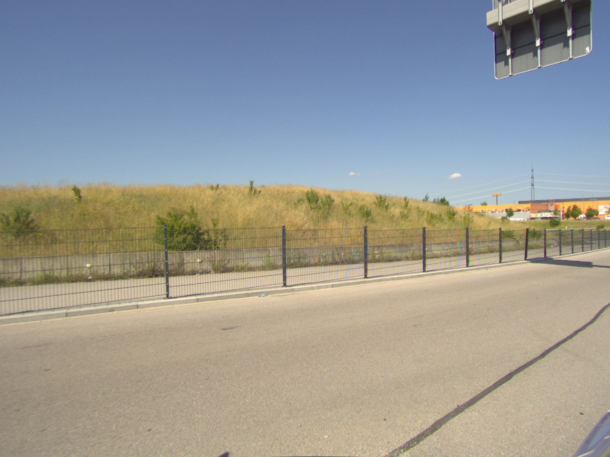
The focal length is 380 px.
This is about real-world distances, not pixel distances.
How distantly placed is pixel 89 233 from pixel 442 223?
26.7m

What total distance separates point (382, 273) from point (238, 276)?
4.30 metres

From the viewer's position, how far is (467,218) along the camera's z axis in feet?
114

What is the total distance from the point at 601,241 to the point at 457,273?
21.2 metres

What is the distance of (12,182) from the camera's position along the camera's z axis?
22108 mm

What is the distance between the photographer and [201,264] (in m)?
12.2

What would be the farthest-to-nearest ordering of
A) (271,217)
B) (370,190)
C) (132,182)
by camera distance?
(370,190), (132,182), (271,217)

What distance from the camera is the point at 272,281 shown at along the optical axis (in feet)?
32.3

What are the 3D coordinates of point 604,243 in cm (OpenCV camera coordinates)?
(2138, 101, 2634)

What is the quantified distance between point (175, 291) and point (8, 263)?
512 centimetres

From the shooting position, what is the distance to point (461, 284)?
9.41 meters

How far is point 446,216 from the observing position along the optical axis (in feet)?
122

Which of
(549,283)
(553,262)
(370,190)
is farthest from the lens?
(370,190)

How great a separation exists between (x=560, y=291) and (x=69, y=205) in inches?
732

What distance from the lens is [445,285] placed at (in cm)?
920

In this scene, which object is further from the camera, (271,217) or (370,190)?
(370,190)

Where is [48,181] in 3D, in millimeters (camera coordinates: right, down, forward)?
(-15295, -2693, 23124)

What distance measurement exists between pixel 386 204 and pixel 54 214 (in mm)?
23647

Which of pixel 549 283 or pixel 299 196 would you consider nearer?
pixel 549 283

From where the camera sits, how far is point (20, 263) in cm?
1020

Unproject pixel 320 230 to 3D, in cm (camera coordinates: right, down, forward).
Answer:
(84, 10, 2029)

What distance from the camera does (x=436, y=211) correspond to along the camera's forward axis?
1438 inches

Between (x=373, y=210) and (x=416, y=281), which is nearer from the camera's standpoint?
(x=416, y=281)
